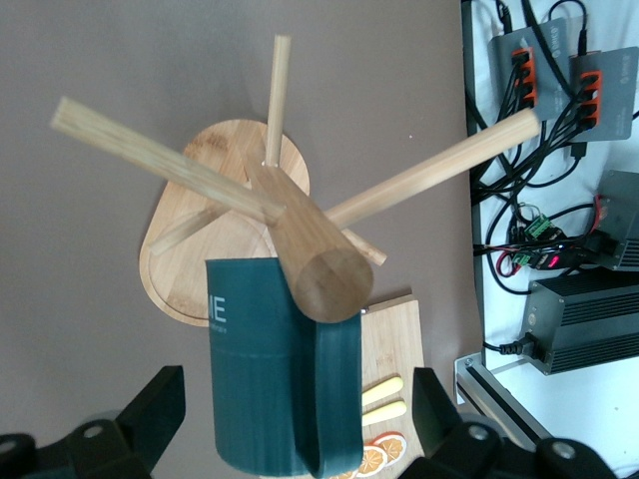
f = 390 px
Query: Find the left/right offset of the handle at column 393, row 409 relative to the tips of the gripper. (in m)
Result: right by 0.102 m
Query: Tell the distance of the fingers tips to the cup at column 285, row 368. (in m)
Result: ~0.016 m
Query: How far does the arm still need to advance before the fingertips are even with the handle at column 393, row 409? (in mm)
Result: ~320 mm
